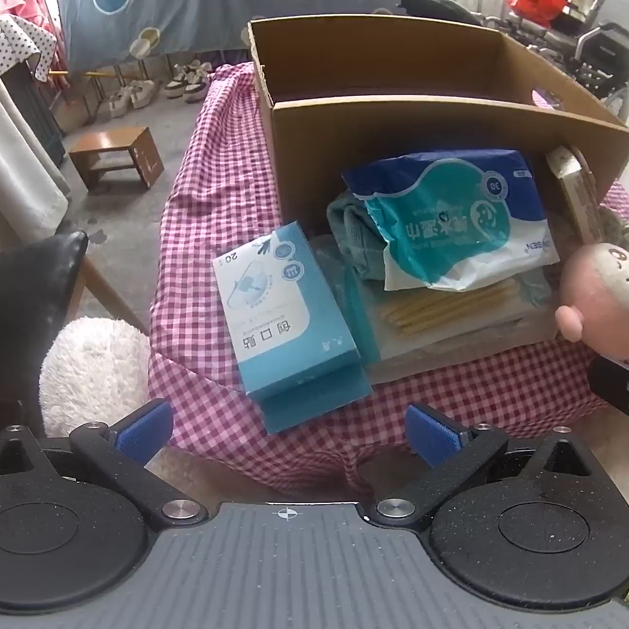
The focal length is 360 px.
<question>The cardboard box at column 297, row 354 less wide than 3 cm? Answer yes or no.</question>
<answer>no</answer>
